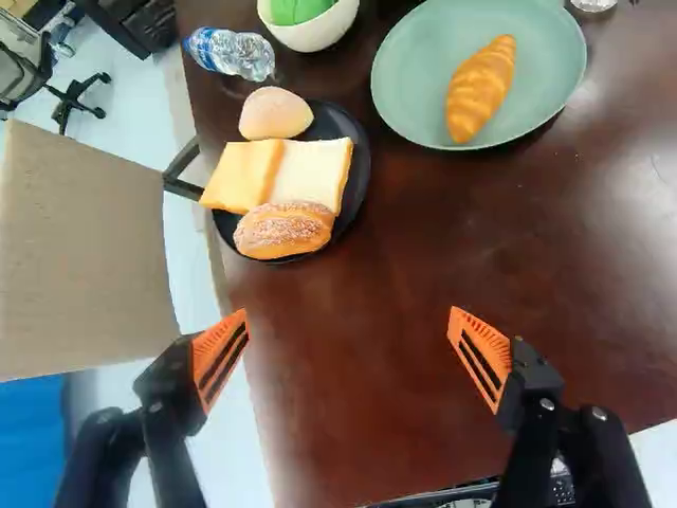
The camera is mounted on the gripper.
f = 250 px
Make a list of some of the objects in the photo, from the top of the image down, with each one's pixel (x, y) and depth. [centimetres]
1. white bowl: [325, 30], 36.7 cm
2. clear plastic water bottle: [250, 56], 39.9 cm
3. light green plate: [414, 66], 35.2 cm
4. croissant: [477, 89], 28.2 cm
5. sugar-dusted bread roll: [269, 112], 34.9 cm
6. black plate: [331, 121], 37.0 cm
7. bread slice: [316, 171], 34.3 cm
8. bread slice: [242, 180], 35.7 cm
9. sugar-dusted bread roll: [270, 231], 28.8 cm

